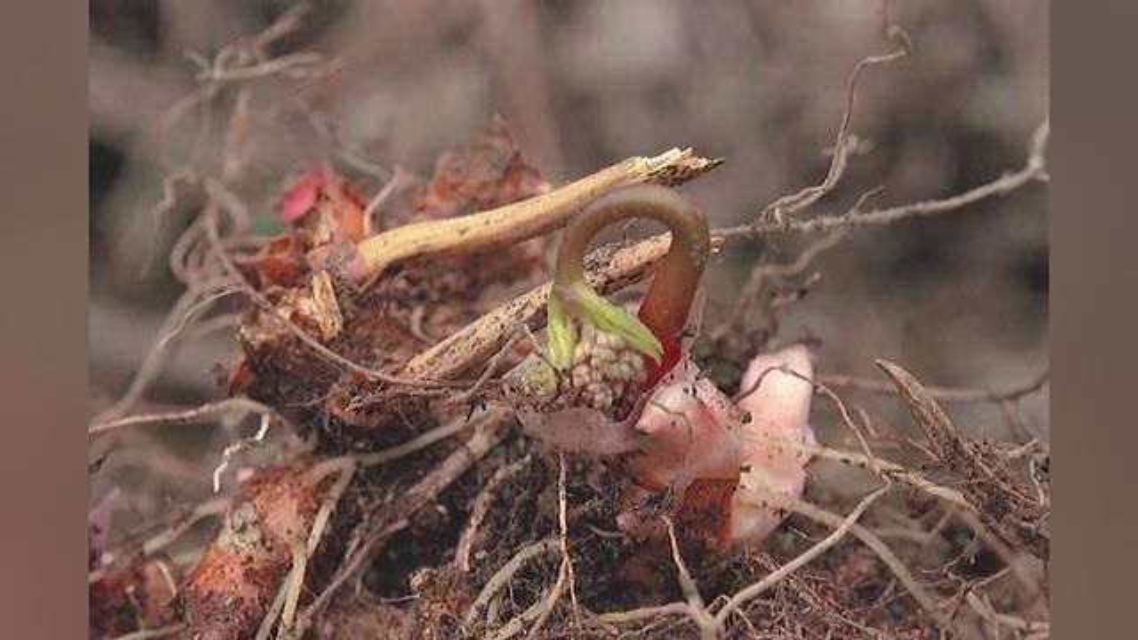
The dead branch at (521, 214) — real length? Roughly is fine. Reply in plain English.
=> About 4 centimeters.
